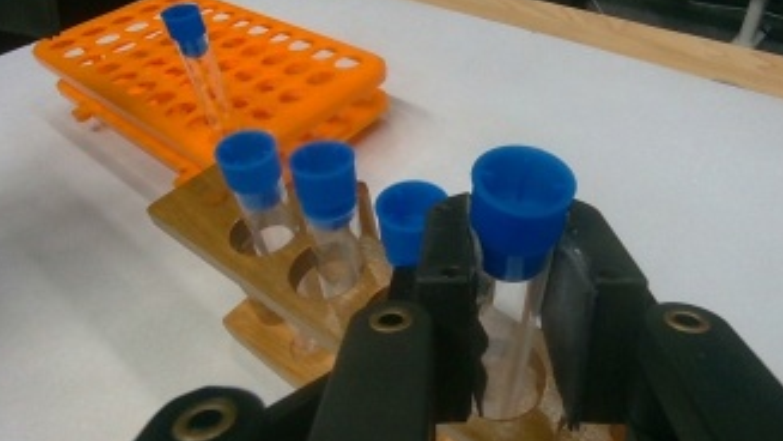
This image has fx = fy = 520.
Input: The arm nudges the blue cap at (523, 180) directly toward the blue-capped test tube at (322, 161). In which image direction does the blue cap at (523, 180) move, left or right?
Output: left
Input: Using a heat-style depth colormap where near is light and far is dark, would the blue-capped test tube or the blue cap at (523, 180) be the darker patch? Answer the blue cap at (523, 180) or the blue-capped test tube.
Output: the blue-capped test tube
Input: If the gripper were lined up over the blue cap at (523, 180) but meant to reach the blue-capped test tube, which way should it shift in the image, right or left?
Output: left
Input: Suppose the blue-capped test tube and the blue cap at (523, 180) were aligned directly in front of the lens, one behind the other. Which would be hidden, the blue-capped test tube or the blue cap at (523, 180)?
Output: the blue-capped test tube
